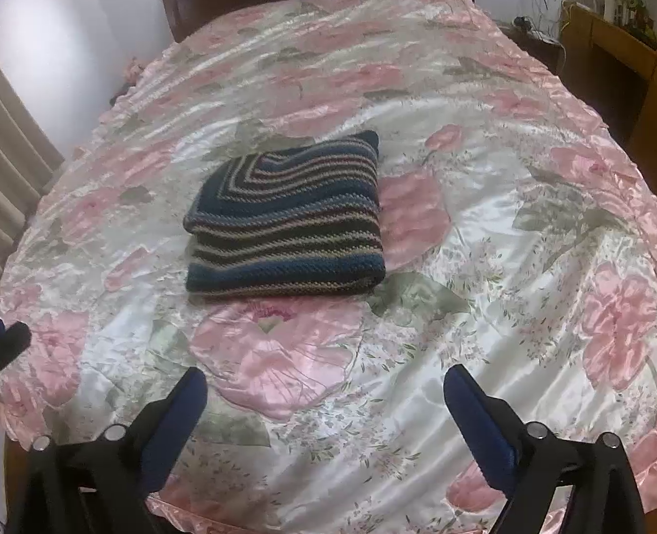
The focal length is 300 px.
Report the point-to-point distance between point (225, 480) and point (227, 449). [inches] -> 1.5
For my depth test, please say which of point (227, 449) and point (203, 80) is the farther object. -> point (203, 80)
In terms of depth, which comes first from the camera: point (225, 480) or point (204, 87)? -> point (225, 480)
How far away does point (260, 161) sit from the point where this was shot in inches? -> 17.8
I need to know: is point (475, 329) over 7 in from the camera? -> yes
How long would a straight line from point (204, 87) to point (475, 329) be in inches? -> 41.1
